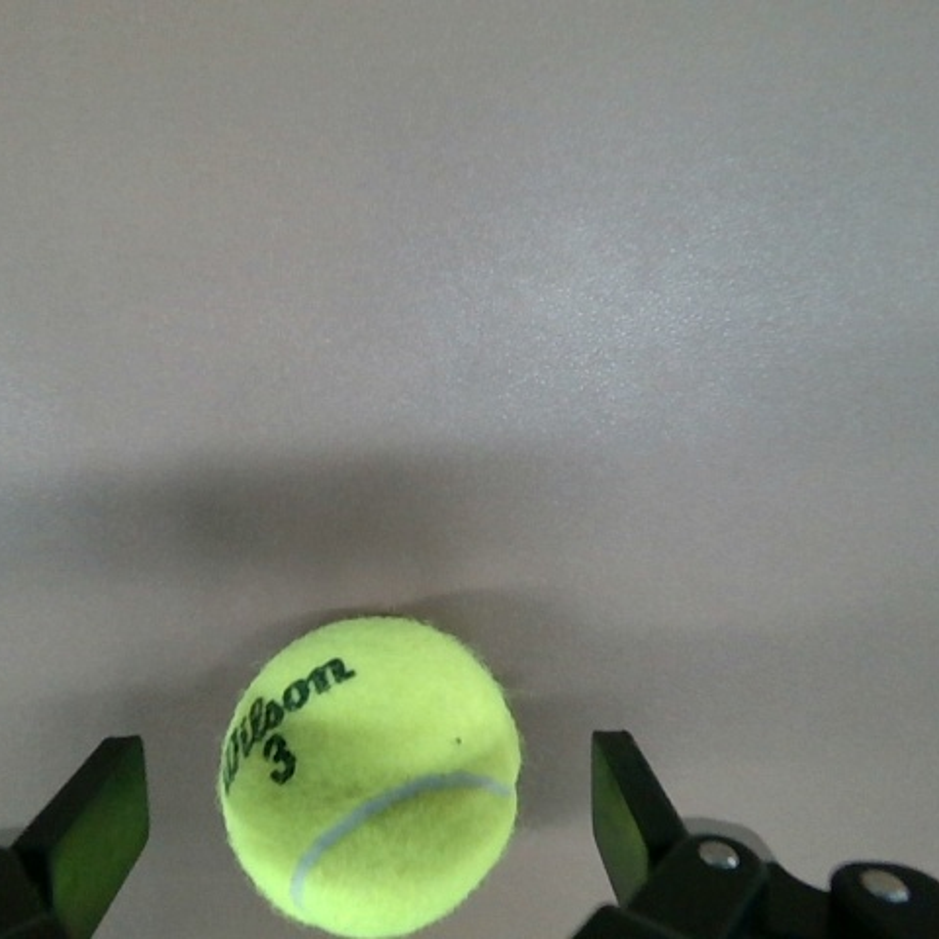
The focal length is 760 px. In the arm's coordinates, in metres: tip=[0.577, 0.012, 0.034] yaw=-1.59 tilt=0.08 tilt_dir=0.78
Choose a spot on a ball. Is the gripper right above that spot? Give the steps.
Ball: at (368, 767)
Where the gripper would land: (369, 748)
Offset right in the image ≈ 0.001 m
Offset up in the image ≈ 0.000 m
Image right, in the arm's axes = (cos(yaw), sin(yaw)) = (cos(-1.59), sin(-1.59)) = (-0.019, -1.000)
Image up, in the arm's axes = (-sin(yaw), cos(yaw)) = (1.000, -0.019)
Move = offset right × image right + offset up × image up = 0.001 × (-0.019, -1.000) + 0.000 × (1.000, -0.019) = (0.000, -0.001) m
Target = tip + move = (0.577, 0.012) + (0.000, -0.001) = (0.577, 0.011) m
Length of the move = √(0.000² + (-0.001)²) = 0.001 m
Lined up (within 0.02 m)? 0.001 < 0.02, so yes
